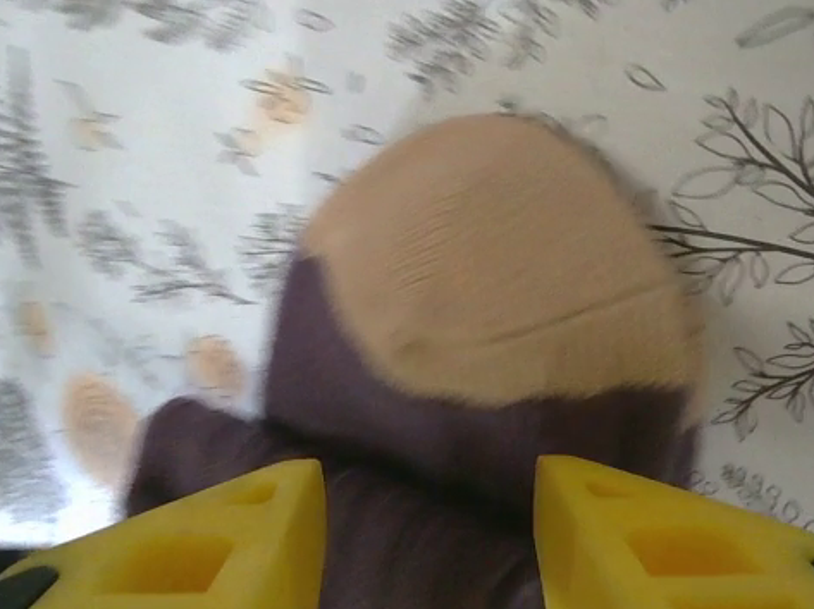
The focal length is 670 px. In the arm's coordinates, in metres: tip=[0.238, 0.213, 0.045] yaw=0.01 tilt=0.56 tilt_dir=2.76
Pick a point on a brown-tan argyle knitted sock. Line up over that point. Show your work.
Brown-tan argyle knitted sock: pixel (487, 319)
Going straight down, the gripper lands at: (493, 420)
Gap right in the image: about -0.002 m
Gap up in the image: about 0.017 m
Image right, in the arm's axes = (cos(yaw), sin(yaw)) = (cos(0.01), sin(0.01)) = (1.000, 0.010)
Image up, in the arm's axes = (-sin(yaw), cos(yaw)) = (-0.010, 1.000)
Move = gap right * image right + gap up * image up = -0.002 * (1.000, 0.010) + 0.017 * (-0.010, 1.000) = (-0.002, 0.017) m
Goal = tip + move = (0.238, 0.213) + (-0.002, 0.017) = (0.236, 0.230) m
Distance to move = sqrt((-0.002)^2 + 0.017^2) = 0.017 m
Lined up already (within 0.02 m)? 0.017 < 0.02, so yes
